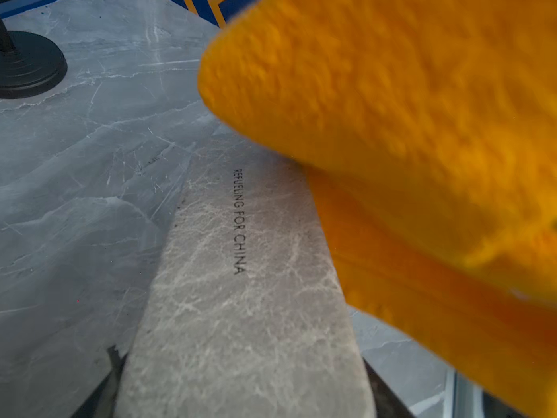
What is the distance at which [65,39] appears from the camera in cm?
35.9

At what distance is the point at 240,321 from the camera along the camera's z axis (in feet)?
0.258

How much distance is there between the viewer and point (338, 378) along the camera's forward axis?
0.072m

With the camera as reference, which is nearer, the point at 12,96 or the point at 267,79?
the point at 267,79

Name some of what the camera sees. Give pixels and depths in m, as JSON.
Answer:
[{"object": "eyeglass case", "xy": [242, 304], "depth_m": 0.083}]

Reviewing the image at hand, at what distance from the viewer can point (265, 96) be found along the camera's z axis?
0.239 feet

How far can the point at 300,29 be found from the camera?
0.223 feet

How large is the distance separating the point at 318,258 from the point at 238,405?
48 mm

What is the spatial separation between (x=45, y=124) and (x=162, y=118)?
134mm

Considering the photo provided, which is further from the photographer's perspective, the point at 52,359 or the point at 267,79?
the point at 52,359

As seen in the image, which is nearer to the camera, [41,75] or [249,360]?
[249,360]

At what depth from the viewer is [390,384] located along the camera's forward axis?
0.269 metres

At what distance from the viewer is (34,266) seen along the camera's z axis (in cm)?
21.2

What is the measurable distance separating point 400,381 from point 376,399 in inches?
9.34

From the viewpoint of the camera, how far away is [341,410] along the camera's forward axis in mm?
67

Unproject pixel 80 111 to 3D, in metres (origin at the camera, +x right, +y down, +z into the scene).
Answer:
(-0.250, -0.115, 0.305)

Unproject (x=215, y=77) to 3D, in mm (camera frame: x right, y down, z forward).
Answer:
(-19, -36, 76)

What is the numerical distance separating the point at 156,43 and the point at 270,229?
1.482 ft
